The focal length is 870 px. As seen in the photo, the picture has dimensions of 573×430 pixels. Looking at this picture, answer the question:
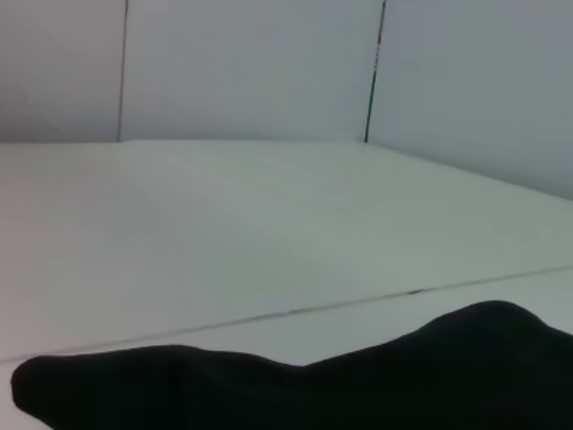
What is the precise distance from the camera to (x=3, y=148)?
93.6 cm

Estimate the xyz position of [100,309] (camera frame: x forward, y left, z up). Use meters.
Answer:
(0.522, 0.108, -0.056)

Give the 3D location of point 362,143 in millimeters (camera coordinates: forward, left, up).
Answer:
(1246, -108, 103)

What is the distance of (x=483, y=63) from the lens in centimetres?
110.3

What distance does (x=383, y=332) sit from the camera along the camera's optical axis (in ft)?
1.734

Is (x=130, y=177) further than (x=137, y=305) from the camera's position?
Yes

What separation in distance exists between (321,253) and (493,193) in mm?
373

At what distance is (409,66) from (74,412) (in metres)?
0.924

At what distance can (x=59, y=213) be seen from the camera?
0.717m

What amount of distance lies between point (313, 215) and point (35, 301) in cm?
32.5

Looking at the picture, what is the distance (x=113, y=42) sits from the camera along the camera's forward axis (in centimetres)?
102.9

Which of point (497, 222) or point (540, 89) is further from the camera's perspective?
point (540, 89)

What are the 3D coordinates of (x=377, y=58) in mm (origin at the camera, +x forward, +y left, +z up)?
(1236, -129, 222)

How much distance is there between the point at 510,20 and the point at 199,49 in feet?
1.256

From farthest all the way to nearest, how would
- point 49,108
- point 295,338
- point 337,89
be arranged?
point 337,89 > point 49,108 > point 295,338

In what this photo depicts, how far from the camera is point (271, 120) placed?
1.165m

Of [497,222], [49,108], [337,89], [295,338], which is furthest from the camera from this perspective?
[337,89]

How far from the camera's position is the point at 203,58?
3.586ft

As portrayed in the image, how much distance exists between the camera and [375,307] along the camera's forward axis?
0.574 m

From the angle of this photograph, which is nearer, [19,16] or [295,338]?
[295,338]

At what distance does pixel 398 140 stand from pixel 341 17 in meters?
0.184

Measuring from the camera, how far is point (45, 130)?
1.014 metres

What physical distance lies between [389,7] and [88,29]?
0.424 meters
